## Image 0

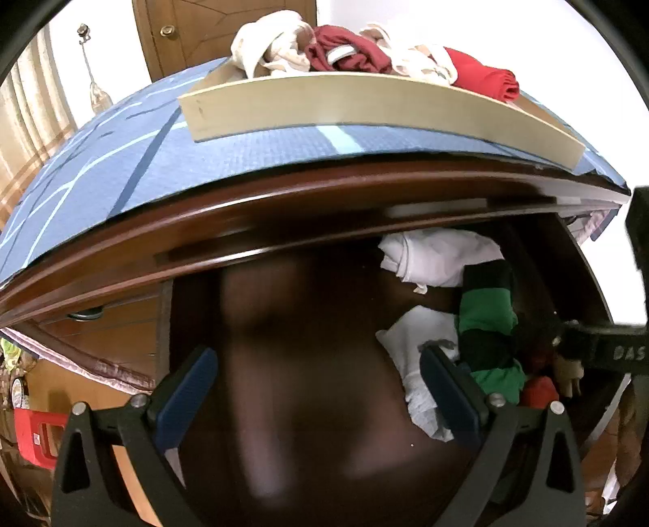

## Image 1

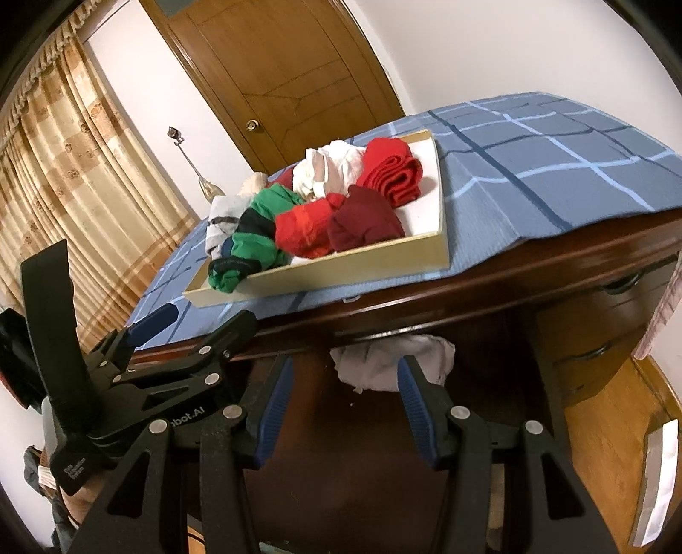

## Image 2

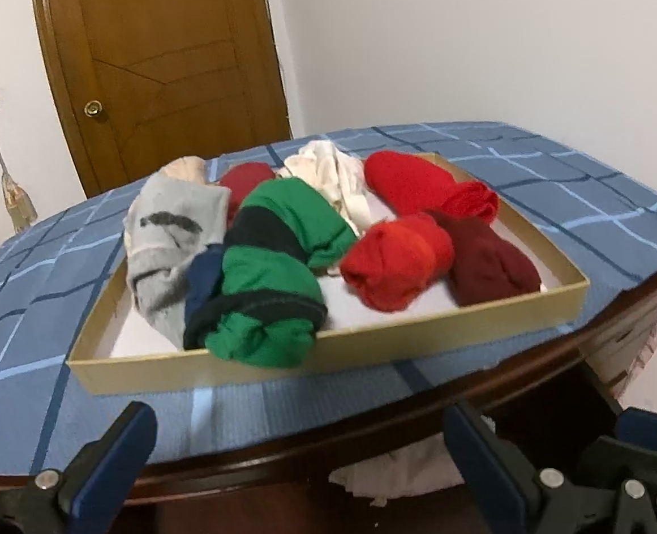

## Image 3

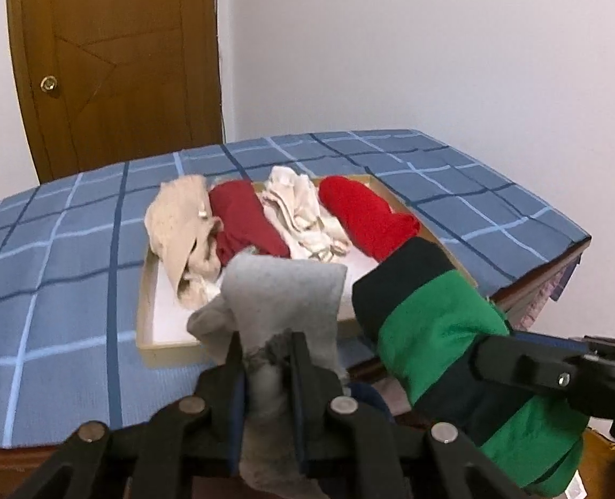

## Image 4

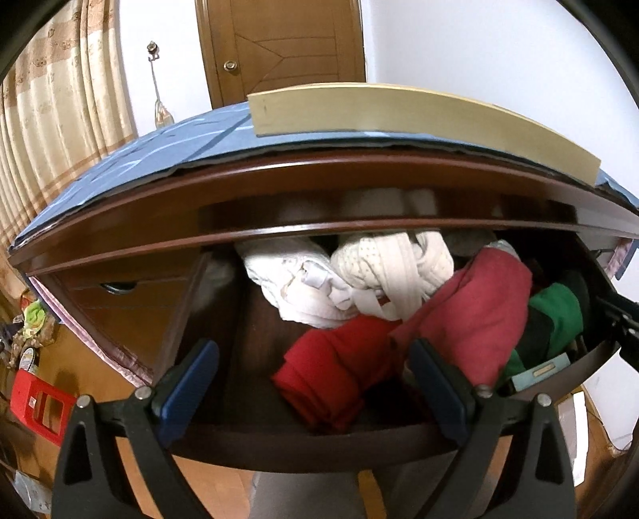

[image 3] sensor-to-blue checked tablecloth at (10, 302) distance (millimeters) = 256
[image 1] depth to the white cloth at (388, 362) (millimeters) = 286
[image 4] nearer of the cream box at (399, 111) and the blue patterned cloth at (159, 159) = cream box
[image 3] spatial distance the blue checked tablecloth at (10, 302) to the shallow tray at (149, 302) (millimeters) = 196
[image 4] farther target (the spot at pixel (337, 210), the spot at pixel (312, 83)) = spot at pixel (312, 83)
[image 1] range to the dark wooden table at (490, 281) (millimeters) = 148
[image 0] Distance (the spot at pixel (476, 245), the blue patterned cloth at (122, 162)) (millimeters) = 331
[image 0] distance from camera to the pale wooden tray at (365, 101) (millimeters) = 100
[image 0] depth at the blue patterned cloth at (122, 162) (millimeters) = 113
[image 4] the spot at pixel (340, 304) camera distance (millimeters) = 163
